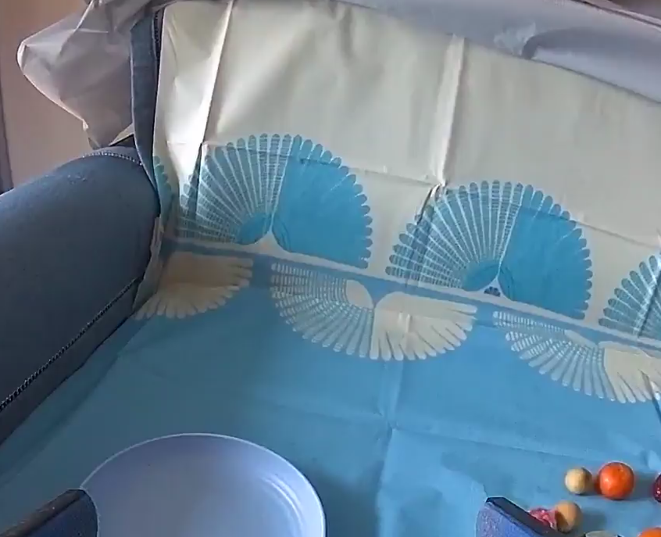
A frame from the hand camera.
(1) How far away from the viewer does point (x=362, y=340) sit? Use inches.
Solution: 26.7 in, roughly.
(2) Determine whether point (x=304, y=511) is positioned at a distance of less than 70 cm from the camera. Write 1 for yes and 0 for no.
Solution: 1
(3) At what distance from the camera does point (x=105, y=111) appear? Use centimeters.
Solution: 80.7 cm or so.
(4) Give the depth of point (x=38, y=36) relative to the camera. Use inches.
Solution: Roughly 28.0 in from the viewpoint.
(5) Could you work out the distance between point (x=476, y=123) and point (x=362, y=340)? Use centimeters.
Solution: Best guess: 30.4 cm.
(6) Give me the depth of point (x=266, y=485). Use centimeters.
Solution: I'd say 44.4 cm.
